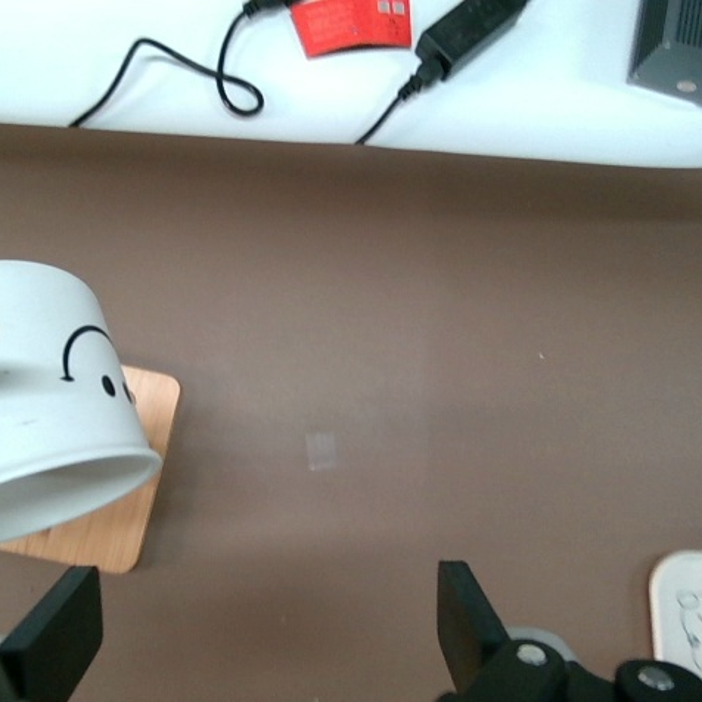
### how far up or down should you move the gripper, in its own frame, to line up on the cup?
Approximately 3.8 centimetres up.

### Right or left: which way to slide the gripper toward the cup?
Pretty sure it's left.

### Distance from the jaw tips to the cup along the approach axis?
Still 2.6 centimetres.

